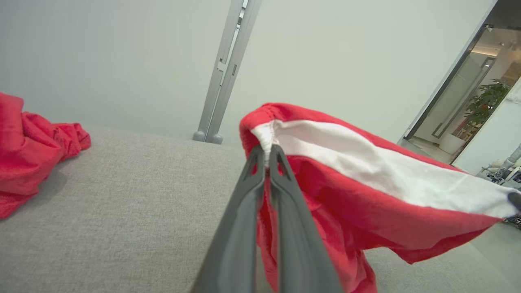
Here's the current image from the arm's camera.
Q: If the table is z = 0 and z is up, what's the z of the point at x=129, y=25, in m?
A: 0.132m
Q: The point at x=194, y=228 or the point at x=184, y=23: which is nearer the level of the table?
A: the point at x=194, y=228
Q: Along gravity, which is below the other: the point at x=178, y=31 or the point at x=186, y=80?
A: the point at x=186, y=80
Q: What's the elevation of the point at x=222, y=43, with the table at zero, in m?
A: 0.170m
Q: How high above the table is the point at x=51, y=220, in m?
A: 0.000m
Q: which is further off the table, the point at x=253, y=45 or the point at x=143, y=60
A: the point at x=253, y=45
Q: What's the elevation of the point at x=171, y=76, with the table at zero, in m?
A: 0.030m
